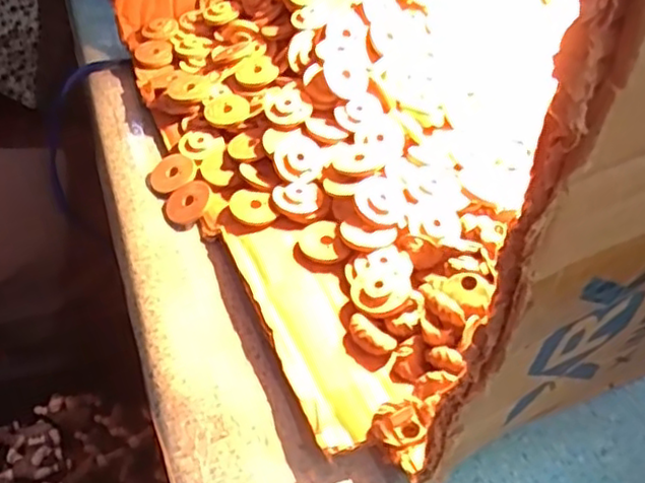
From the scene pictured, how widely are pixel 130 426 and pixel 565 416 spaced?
36.0 centimetres

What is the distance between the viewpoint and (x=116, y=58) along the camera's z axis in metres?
0.495

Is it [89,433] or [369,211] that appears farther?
[89,433]

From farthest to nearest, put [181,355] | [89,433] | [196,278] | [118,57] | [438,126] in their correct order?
[89,433] > [118,57] > [438,126] > [196,278] > [181,355]

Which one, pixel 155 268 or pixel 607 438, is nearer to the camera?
pixel 607 438

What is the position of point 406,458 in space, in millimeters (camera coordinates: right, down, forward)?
(32, 82, 262)

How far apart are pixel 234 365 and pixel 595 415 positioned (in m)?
0.160

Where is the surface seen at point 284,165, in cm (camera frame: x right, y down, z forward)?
(-2.1, -4.1, 37.3)

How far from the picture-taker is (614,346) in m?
0.269

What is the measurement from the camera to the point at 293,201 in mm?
366

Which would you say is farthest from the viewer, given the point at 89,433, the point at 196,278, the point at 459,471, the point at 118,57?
the point at 89,433

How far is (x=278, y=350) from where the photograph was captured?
0.299m

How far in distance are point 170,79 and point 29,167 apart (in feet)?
0.627

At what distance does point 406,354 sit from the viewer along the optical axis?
0.297 meters

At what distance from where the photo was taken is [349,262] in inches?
13.30

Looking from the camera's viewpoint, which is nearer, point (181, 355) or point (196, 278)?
point (181, 355)

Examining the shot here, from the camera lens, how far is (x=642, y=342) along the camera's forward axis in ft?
0.923

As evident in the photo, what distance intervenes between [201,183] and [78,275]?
0.851 feet

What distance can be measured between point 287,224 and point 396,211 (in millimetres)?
58

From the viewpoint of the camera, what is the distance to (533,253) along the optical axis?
171 millimetres

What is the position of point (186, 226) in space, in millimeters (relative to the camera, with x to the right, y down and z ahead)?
(-75, -8, 371)

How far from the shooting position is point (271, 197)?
0.368 m

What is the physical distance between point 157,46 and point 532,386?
1.157 feet
